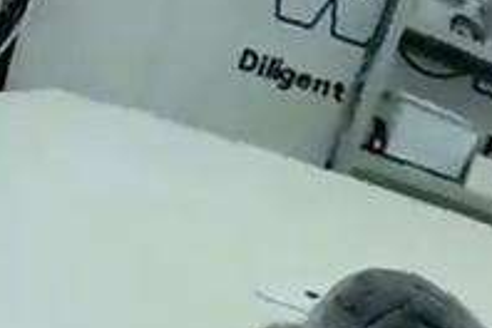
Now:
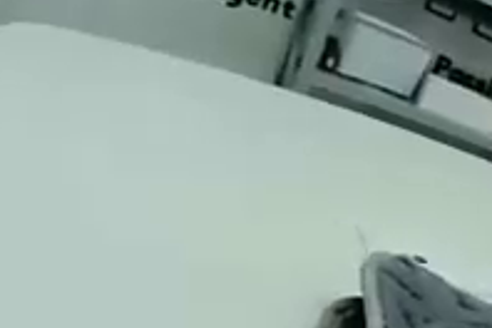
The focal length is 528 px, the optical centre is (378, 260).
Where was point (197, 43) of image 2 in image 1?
[249, 124]
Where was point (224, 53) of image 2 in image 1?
[276, 134]
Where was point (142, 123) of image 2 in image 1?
[90, 166]
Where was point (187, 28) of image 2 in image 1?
[239, 109]
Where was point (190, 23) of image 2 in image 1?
[241, 104]
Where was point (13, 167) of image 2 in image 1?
out of view
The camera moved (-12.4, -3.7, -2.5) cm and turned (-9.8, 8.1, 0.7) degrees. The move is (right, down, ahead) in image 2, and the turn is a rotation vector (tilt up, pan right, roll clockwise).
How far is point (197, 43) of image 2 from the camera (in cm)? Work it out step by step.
In image 1: (249, 124)
Lens distortion: too large to triangulate
Depth by eye ≈ 221.3 cm
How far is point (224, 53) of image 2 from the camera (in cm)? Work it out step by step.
In image 1: (276, 134)
Lens distortion: too large to triangulate
Depth by eye ≈ 227.5 cm
